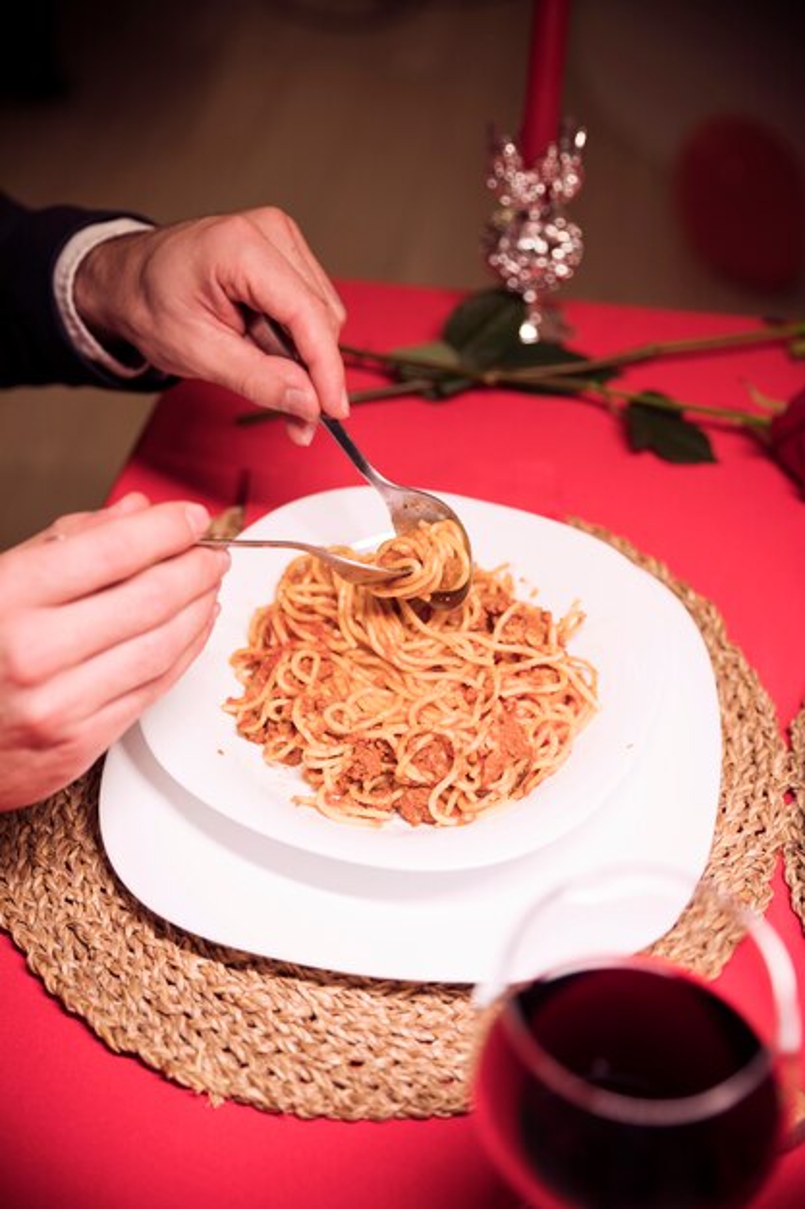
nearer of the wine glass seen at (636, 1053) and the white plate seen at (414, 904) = the wine glass
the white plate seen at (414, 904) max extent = 225 mm
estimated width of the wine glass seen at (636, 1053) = 95 mm
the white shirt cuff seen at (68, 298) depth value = 966 mm
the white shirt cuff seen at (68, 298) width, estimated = 70 mm
